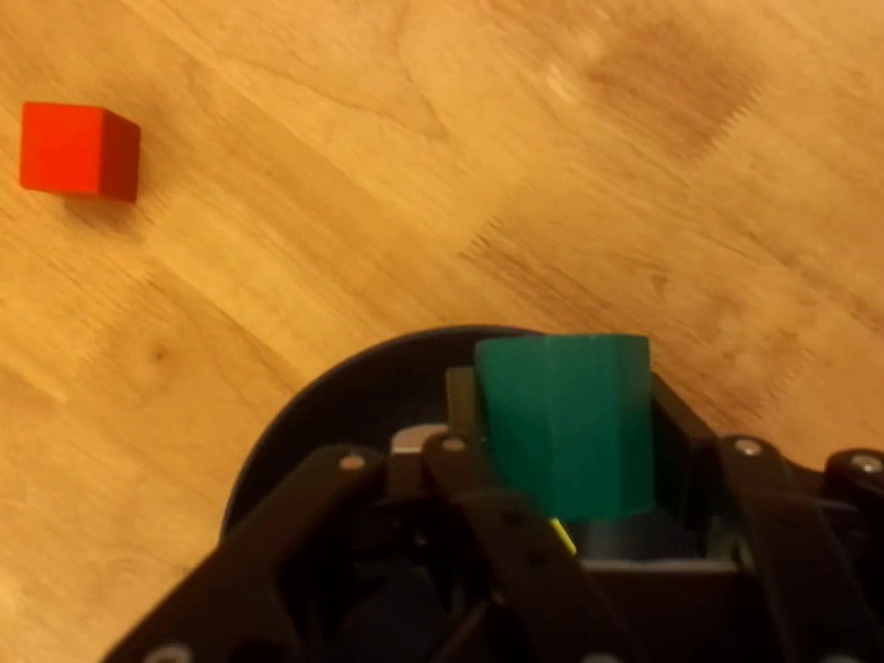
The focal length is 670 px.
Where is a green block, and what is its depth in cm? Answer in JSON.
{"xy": [574, 433], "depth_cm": 13.8}
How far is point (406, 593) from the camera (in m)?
0.277
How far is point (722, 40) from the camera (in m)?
0.265
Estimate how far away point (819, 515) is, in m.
0.098
